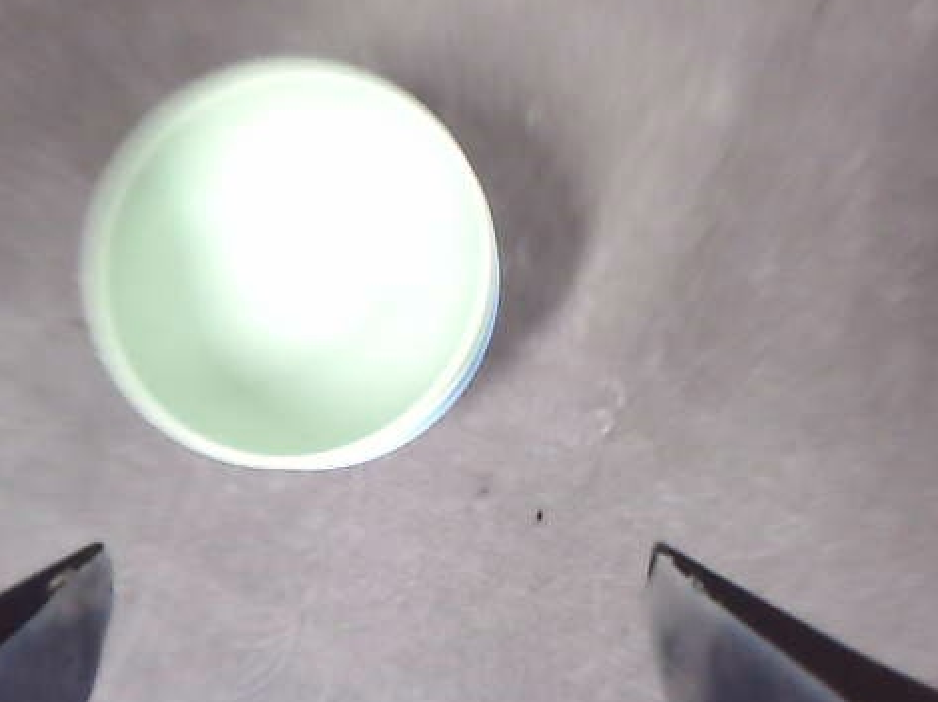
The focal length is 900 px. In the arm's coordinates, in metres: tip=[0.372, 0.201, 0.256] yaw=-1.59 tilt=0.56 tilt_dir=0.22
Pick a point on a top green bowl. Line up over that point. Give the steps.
Top green bowl: at (292, 258)
Where the gripper would land: (459, 559)
Gap right in the image ≈ -0.064 m
Gap up in the image ≈ 0.117 m
Image right, in the arm's axes = (cos(yaw), sin(yaw)) = (cos(-1.59), sin(-1.59)) = (-0.019, -1.000)
Image up, in the arm's axes = (-sin(yaw), cos(yaw)) = (1.000, -0.019)
Move = gap right * image right + gap up * image up = -0.064 * (-0.019, -1.000) + 0.117 * (1.000, -0.019) = (0.118, 0.062) m
Goal = tip + move = (0.372, 0.201) + (0.118, 0.062) = (0.490, 0.263) m
Distance to move = sqrt(0.118^2 + 0.062^2) = 0.133 m
Lined up already (within 0.02 m)? 0.133 >= 0.02, so no
